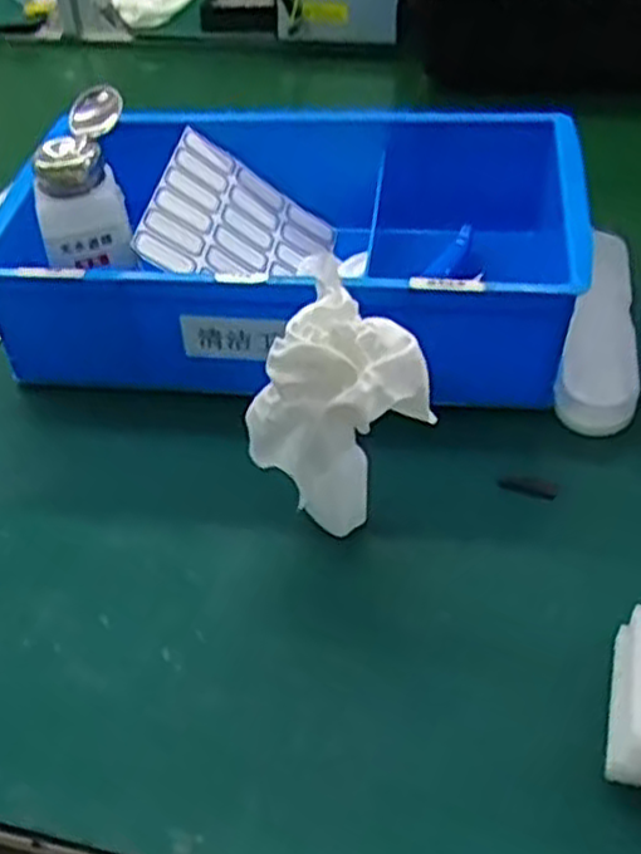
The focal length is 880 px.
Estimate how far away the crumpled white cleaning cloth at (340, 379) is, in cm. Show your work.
Opposite edges: (416, 340), (298, 507)
True size ≈ 10.0 cm
Size in pixels = √((416 − 298)² + (507 − 340)²) = 204 px
Distance = focal length × true size ÷ size in pixels = 880 × 10.0 ÷ 204 = 43.1 cm
